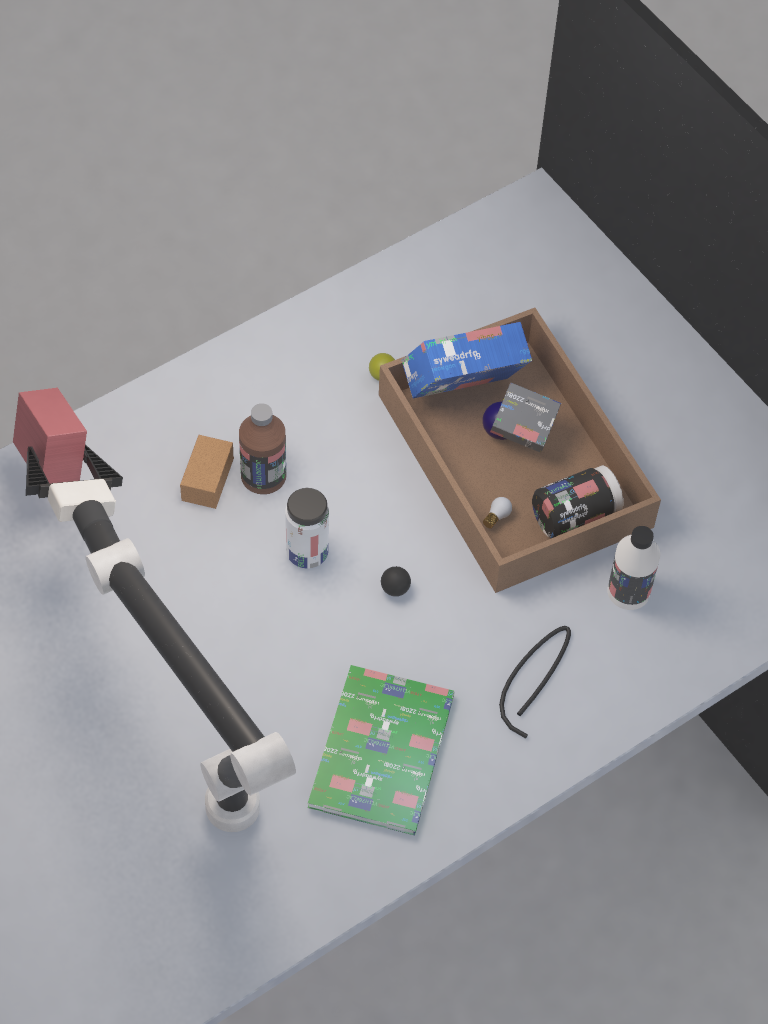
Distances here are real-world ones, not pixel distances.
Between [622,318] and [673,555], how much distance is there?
0.431m

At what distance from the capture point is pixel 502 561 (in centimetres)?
299.7

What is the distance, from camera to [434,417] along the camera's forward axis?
3213 millimetres

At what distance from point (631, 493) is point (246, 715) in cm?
80.3

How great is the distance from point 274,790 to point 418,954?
0.961 meters

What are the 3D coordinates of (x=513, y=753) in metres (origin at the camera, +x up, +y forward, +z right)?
(-0.328, 2.922, 0.176)

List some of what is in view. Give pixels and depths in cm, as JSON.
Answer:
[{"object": "jar", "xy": [307, 528], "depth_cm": 297.5}, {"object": "bottle", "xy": [634, 569], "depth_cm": 295.8}]

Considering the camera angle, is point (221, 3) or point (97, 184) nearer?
point (97, 184)

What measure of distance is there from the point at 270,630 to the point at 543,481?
0.469 metres

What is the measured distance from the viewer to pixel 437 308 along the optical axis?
3327mm

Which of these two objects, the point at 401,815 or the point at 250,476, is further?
the point at 250,476

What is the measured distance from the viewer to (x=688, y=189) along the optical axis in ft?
10.297

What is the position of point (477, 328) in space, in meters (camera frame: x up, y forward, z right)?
(0.282, 3.308, 0.144)

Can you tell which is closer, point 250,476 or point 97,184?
point 250,476

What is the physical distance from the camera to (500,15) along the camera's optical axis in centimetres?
495.5

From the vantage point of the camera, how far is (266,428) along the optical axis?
3.026 m

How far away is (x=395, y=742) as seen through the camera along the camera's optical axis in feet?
9.541

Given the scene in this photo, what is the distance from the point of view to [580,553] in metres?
3.080
